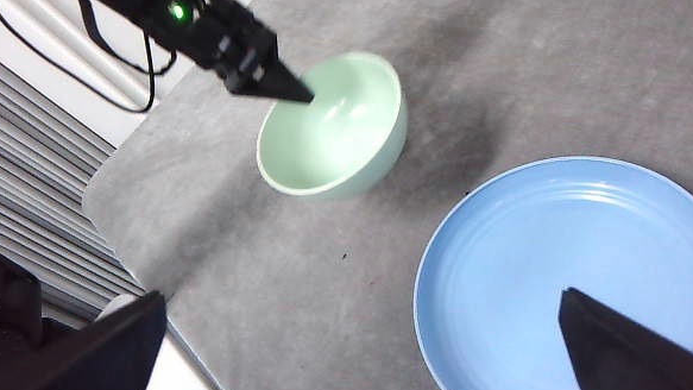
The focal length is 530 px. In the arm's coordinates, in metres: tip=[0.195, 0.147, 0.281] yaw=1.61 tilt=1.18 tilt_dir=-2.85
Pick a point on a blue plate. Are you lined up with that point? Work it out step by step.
Blue plate: at (599, 226)
Where the gripper would land if it went straight down: below the picture
Gap right in the picture ~ 0.049 m
Gap up in the picture ~ 0.163 m
Picture right, in the arm's axes = (cos(yaw), sin(yaw)) = (cos(1.61), sin(1.61)) = (-0.039, 0.999)
Picture up, in the arm's axes = (-sin(yaw), cos(yaw)) = (-0.999, -0.039)
Move = gap right * picture right + gap up * picture up = 0.049 * (-0.039, 0.999) + 0.163 * (-0.999, -0.039) = (-0.165, 0.043) m
Goal = tip + move = (0.195, 0.147) + (-0.165, 0.043) = (0.030, 0.190) m
Distance to move = sqrt((-0.165)**2 + 0.043**2) = 0.171 m
Lined up (within 0.02 m)? 0.171 >= 0.02, so no
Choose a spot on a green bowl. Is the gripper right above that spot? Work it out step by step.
Green bowl: at (331, 146)
Where the gripper would land if it went straight down: below the picture
Gap right in the picture ~ -0.140 m
Gap up in the picture ~ 0.287 m
Picture right, in the arm's axes = (cos(yaw), sin(yaw)) = (cos(1.61), sin(1.61)) = (-0.039, 0.999)
Picture up, in the arm's axes = (-sin(yaw), cos(yaw)) = (-0.999, -0.039)
Move = gap right * picture right + gap up * picture up = -0.140 * (-0.039, 0.999) + 0.287 * (-0.999, -0.039) = (-0.281, -0.151) m
Goal = tip + move = (0.195, 0.147) + (-0.281, -0.151) = (-0.086, -0.004) m
Distance to move = sqrt((-0.281)**2 + (-0.151)**2) = 0.319 m
Lined up (within 0.02 m)? 0.319 >= 0.02, so no
